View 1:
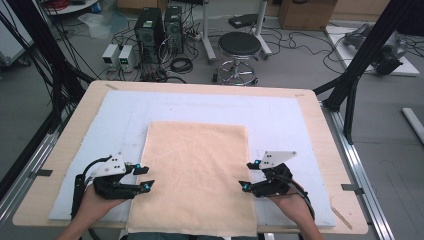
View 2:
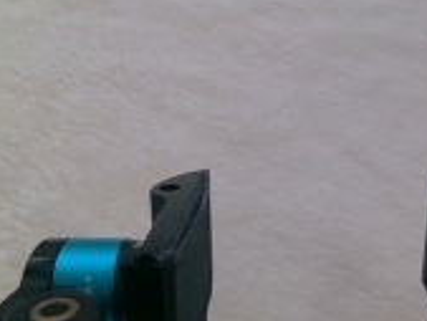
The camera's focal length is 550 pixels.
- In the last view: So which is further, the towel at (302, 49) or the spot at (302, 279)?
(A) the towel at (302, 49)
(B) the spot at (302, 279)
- A
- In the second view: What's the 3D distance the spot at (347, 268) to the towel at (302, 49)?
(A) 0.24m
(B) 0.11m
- B
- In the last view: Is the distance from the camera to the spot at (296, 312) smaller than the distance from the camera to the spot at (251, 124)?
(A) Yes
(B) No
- A
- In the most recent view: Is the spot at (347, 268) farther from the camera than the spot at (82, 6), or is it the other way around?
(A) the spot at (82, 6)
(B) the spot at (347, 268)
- A
